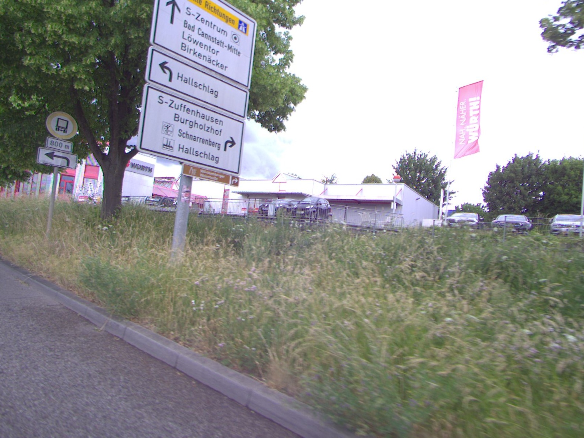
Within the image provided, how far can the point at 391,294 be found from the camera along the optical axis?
522 centimetres

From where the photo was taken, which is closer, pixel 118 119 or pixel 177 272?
pixel 177 272

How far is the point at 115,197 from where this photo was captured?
34.7 ft

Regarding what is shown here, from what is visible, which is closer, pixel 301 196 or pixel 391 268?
pixel 391 268

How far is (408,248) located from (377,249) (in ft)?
1.89

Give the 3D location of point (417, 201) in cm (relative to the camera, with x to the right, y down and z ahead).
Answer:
(1601, -215, 4510)

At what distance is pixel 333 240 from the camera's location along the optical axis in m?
7.45

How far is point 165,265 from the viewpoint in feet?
16.2

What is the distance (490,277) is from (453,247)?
1.26m

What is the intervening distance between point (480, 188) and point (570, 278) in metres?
52.0

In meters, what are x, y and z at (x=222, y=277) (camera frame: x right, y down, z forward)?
(-1.26, 1.03, 6.57)

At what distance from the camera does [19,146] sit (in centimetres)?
1027

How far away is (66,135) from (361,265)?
23.8ft

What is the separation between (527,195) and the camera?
4704 centimetres

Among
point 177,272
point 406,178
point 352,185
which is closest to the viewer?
point 177,272

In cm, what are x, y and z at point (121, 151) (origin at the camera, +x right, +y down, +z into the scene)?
(-483, -184, 1053)

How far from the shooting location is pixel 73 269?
20.1 ft

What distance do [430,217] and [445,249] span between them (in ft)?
153

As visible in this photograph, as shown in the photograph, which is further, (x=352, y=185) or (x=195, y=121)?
(x=352, y=185)

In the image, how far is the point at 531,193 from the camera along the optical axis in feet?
165

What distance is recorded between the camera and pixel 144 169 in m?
44.7

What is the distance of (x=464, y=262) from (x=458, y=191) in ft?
183

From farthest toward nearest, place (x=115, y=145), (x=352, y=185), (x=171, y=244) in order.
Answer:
(x=352, y=185)
(x=115, y=145)
(x=171, y=244)
